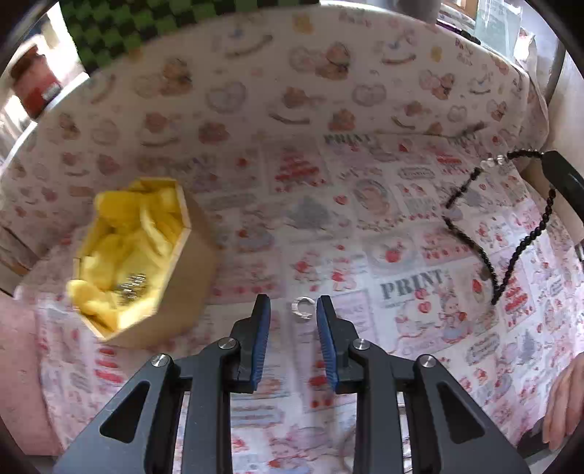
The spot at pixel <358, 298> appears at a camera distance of 5.5 inches.
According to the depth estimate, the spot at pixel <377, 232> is 6.3 inches from the camera.
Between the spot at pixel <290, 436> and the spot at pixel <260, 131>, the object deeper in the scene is the spot at pixel <260, 131>.
